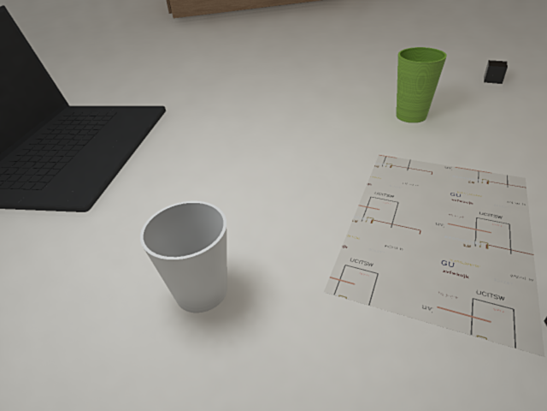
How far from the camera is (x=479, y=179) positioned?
0.566 metres

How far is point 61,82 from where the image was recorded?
986 mm

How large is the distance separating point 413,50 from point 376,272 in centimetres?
44.8

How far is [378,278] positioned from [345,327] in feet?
0.248

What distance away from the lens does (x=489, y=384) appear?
0.338m

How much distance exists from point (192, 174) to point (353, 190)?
25.5 cm

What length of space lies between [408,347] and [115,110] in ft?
2.326

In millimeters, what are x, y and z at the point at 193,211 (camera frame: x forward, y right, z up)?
(413, -85, -6)

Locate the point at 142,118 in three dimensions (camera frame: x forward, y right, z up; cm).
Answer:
(76.6, -25.9, 17.1)

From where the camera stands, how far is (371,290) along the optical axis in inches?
16.68

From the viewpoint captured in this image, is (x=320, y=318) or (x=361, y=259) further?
(x=361, y=259)

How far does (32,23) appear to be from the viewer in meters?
1.514

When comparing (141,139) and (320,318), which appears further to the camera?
(141,139)

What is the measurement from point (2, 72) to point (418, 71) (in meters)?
0.729

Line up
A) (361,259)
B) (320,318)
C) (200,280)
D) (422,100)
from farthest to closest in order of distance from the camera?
1. (422,100)
2. (361,259)
3. (320,318)
4. (200,280)

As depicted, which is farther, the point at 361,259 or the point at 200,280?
the point at 361,259

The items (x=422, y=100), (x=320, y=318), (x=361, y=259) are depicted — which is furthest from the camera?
(x=422, y=100)

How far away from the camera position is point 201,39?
120.1 cm

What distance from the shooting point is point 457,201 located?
53.0cm

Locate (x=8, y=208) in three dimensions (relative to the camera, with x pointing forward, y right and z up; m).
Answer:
(0.577, -0.395, -0.004)

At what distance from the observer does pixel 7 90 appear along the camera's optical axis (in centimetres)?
70.2

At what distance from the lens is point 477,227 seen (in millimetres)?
489

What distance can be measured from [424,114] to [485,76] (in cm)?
23.7
